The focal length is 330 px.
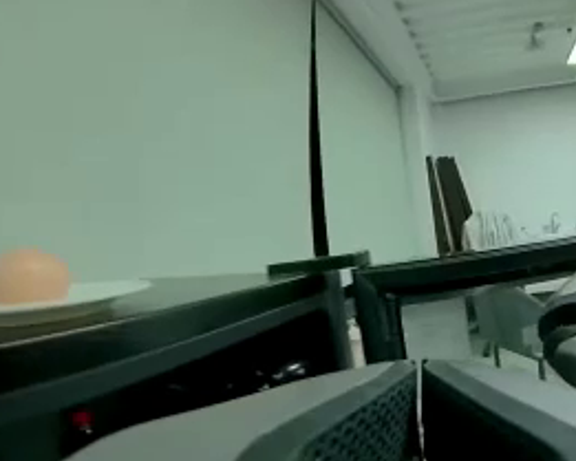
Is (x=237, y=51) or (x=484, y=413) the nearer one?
(x=484, y=413)

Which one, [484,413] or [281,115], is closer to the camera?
[484,413]

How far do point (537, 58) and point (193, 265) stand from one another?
406.0 cm

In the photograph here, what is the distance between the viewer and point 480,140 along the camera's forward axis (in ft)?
11.33

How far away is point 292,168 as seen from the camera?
5.331 ft

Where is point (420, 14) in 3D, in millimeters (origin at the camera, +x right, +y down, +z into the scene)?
(1011, -1879, 2360)

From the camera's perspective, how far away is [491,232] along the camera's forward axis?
2610mm

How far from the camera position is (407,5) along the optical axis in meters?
2.26

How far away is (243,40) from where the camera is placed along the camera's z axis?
132.8 centimetres

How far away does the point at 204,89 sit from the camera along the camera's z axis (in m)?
1.17

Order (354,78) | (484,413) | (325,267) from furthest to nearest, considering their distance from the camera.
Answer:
(354,78)
(325,267)
(484,413)

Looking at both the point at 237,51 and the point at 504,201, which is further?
the point at 504,201

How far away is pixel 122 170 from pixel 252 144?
58.8 centimetres

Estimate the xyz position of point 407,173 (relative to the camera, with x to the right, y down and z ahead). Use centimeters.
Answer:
(117.9, -58.4, 319.8)

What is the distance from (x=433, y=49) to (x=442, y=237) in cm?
200.7

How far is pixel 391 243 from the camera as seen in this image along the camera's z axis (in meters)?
2.60

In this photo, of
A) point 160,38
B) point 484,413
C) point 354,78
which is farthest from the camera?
point 354,78

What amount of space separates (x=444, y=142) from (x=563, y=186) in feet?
5.20

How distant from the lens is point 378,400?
0.282 ft

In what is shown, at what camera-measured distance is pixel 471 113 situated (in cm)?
351.7

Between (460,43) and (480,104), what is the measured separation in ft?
3.44

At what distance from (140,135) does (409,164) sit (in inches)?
109.73

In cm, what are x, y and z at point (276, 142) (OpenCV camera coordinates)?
(-6.0, -39.5, 152.5)
